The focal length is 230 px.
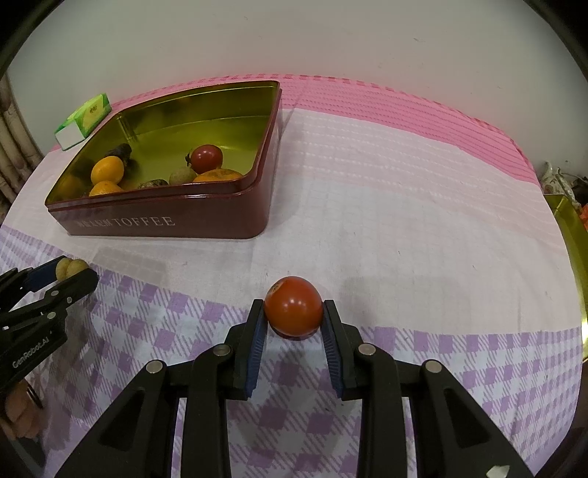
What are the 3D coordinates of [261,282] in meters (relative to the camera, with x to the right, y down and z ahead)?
(-0.019, 0.019, 0.137)

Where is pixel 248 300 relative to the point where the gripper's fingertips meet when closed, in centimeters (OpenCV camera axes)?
(-2.7, -0.7, 0.2)

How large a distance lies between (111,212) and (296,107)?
24.3cm

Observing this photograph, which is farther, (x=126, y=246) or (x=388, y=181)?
(x=388, y=181)

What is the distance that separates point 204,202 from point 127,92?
0.557 meters

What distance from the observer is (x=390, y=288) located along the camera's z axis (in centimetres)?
13.5

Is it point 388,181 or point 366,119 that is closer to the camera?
point 388,181

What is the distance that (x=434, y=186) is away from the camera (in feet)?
0.605

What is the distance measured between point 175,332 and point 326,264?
0.342 feet

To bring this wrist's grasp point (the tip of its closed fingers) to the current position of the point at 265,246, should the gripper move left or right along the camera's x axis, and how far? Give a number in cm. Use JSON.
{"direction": "left", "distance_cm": 1.9}

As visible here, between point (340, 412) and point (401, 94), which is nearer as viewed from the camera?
point (340, 412)

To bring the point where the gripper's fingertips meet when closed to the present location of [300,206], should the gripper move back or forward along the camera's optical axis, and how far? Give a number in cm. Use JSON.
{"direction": "forward", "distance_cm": 3.8}

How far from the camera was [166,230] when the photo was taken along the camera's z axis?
0.146 meters

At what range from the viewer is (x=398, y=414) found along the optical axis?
4.6 cm

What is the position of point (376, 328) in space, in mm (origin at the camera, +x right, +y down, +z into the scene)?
(49, 46, 122)

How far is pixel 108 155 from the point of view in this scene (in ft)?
0.576

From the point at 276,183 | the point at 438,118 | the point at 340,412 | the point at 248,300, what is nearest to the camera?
the point at 340,412

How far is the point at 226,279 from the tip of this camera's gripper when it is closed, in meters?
0.047

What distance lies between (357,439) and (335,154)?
0.733 ft

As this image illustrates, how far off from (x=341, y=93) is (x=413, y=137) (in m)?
0.138

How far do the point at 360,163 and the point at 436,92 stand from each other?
0.312 meters

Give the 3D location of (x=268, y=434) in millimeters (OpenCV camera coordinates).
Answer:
(-13, 98, 92)

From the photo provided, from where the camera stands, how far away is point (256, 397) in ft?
0.338

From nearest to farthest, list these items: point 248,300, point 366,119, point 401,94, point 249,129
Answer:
point 248,300 → point 249,129 → point 366,119 → point 401,94

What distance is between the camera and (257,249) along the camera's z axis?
0.149 meters

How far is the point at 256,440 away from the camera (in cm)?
9.0

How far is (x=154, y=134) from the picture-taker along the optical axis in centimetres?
23.6
